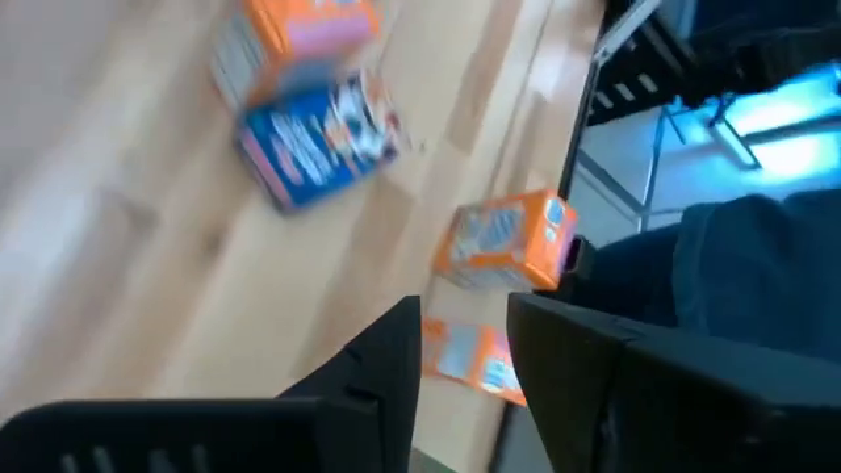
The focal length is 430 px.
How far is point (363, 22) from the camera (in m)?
0.251
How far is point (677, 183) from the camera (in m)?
2.512
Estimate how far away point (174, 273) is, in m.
0.291
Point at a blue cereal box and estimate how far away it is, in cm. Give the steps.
Position in the image: (319, 137)
Edge pixels: (252, 170), (391, 106)
Span in pixels = √((391 − 252)² + (170 − 106)²) = 153 px
Actual span ≈ 12.1 cm
Depth = focal length × actual span ÷ span in pixels = 430 × 12.1 ÷ 153 = 34.0 cm
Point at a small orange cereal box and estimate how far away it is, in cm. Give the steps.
Position in the image: (465, 348)
Edge pixels: (467, 384), (485, 325)
Span in pixels = √((485 − 467)² + (384 − 325)²) = 62 px
Actual span ≈ 4.2 cm
Depth = focal length × actual span ÷ span in pixels = 430 × 4.2 ÷ 62 = 29.1 cm
